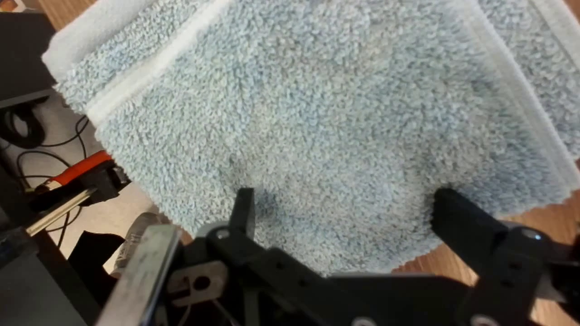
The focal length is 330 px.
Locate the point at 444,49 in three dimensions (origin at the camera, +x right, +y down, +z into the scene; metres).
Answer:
(0.062, -0.046, 0.133)

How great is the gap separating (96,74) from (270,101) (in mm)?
78

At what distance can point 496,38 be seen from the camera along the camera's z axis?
0.132m

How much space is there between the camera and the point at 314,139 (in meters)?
0.147

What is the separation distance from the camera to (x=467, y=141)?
14.0 centimetres

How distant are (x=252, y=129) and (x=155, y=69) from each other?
50mm

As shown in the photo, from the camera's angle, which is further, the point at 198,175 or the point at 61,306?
the point at 61,306

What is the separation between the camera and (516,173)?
0.473 feet

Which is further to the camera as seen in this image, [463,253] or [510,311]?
[463,253]

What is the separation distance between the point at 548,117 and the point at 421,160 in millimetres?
51

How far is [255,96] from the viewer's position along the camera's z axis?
0.145 m

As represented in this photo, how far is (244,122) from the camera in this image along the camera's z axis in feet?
0.487

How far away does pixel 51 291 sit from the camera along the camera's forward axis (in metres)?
0.229

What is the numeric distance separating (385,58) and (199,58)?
0.256ft

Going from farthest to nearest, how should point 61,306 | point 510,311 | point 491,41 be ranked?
point 61,306 > point 491,41 > point 510,311

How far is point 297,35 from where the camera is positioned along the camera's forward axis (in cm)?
13.5

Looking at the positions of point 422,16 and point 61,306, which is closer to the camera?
point 422,16

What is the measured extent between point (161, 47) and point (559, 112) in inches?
6.64

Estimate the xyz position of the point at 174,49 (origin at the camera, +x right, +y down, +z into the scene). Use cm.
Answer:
(-5.0, -4.9, 14.3)

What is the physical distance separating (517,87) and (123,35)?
0.541 ft

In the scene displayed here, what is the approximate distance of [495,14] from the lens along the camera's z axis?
13.3 centimetres

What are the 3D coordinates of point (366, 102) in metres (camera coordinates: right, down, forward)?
(0.032, -0.026, 0.140)

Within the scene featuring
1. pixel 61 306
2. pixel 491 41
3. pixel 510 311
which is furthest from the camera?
pixel 61 306
